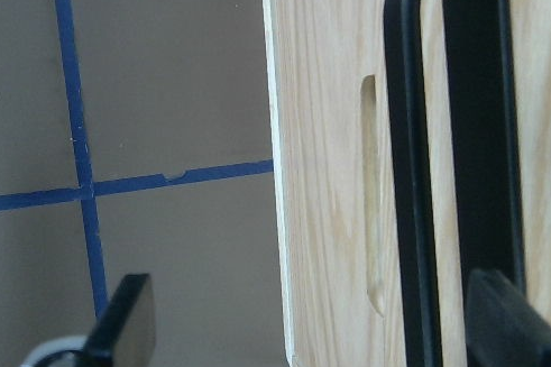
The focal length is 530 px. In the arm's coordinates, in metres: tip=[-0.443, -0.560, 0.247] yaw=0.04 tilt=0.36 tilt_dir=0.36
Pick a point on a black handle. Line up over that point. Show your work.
Black handle: at (411, 231)
Spot straight below the gripper: (185, 187)
Gap right in the image ≈ 0.038 m
Gap up in the image ≈ 0.015 m (measured in the arm's xy plane; from this camera angle, the point appears below the landing spot)
Image right, in the arm's axes = (cos(yaw), sin(yaw)) = (cos(0.04), sin(0.04)) = (0.999, 0.040)
Image up, in the arm's axes = (-sin(yaw), cos(yaw)) = (-0.040, 0.999)
Move = gap right × image right + gap up × image up = 0.038 × (0.999, 0.040) + 0.015 × (-0.040, 0.999) = (0.037, 0.017) m
New position = tip + move = (-0.443, -0.560) + (0.037, 0.017) = (-0.406, -0.543) m
Distance to move = √(0.037² + 0.017²) = 0.041 m
Lined up to begin with (within 0.02 m)? 0.041 ≥ 0.02, so no
